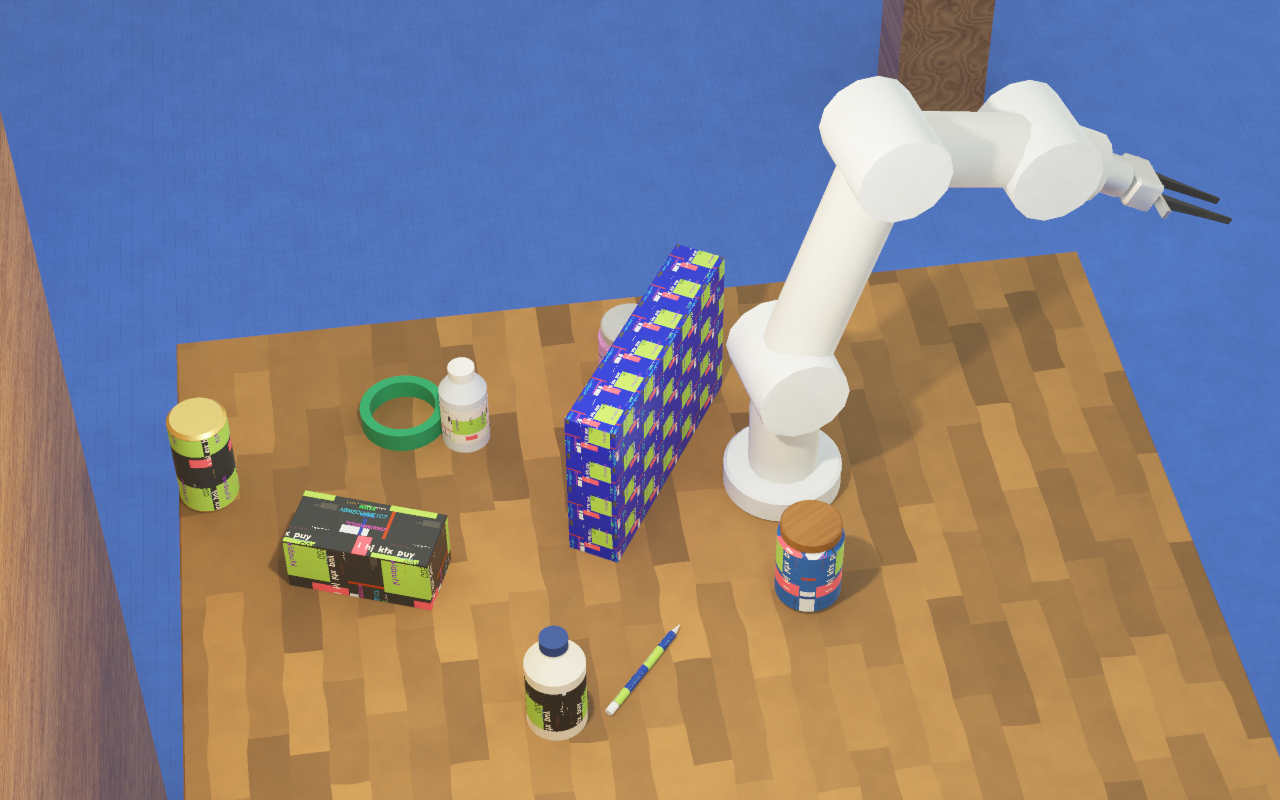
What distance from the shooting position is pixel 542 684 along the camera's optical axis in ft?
8.08

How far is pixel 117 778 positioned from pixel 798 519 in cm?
99.9

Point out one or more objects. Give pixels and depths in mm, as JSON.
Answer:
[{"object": "bottle", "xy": [555, 685], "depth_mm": 2462}, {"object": "box", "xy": [367, 550], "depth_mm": 2612}]

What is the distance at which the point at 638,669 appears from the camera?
2580 mm

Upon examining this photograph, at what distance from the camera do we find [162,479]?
13.340 ft

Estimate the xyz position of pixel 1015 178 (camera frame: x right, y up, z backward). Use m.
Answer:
(0.385, 0.227, -2.527)

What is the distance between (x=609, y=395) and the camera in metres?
2.59

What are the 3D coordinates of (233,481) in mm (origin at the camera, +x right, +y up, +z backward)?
(-452, -91, -2742)

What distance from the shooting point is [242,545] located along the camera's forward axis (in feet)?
8.91

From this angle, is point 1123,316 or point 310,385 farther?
point 1123,316

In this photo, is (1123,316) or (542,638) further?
(1123,316)

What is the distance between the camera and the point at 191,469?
2698 mm

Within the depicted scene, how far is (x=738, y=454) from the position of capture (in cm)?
275.9

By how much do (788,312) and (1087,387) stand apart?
482mm

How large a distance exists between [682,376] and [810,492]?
190mm

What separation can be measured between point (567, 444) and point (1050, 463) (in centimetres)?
57.8

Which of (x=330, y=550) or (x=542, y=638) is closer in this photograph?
(x=542, y=638)

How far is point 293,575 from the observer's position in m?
2.66
